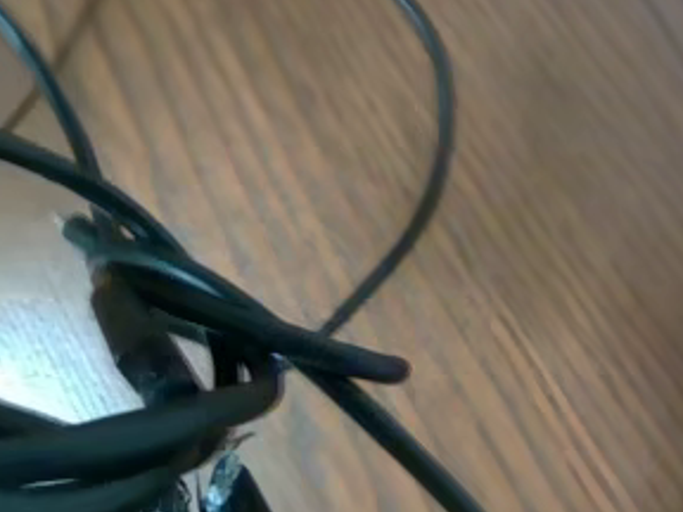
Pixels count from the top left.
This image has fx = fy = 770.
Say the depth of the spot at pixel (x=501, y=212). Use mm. 297 millimeters.
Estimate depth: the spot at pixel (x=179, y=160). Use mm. 296 millimeters.
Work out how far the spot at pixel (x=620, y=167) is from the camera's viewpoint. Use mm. 301 millimeters.
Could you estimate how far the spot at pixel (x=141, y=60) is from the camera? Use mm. 302 millimeters.
